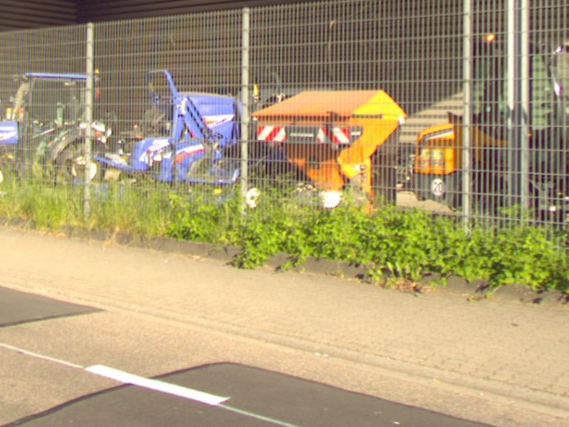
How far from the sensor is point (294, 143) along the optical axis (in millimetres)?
11272

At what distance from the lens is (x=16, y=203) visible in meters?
11.7

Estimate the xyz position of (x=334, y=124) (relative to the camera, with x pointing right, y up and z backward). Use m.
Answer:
(0.60, 1.05, -10.71)

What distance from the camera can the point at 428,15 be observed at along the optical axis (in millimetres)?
17879

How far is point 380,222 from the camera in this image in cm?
867

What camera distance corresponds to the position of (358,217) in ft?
28.5

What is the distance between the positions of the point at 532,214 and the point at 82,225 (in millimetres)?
5016

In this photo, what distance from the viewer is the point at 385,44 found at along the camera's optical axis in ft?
60.7

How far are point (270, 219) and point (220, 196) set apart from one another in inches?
25.2

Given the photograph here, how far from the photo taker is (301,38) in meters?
19.6

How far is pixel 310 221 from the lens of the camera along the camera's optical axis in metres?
9.10

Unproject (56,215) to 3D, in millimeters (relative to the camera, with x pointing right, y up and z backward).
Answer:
(-2816, -39, -10544)

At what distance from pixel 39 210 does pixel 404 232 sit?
192 inches

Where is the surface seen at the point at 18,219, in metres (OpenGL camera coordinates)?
(-3.44, -0.10, -11.00)

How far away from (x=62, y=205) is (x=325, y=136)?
133 inches

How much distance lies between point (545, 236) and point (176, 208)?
4.25m

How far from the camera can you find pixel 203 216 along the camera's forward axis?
9.67 metres

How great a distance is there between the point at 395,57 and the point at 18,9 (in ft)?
33.6
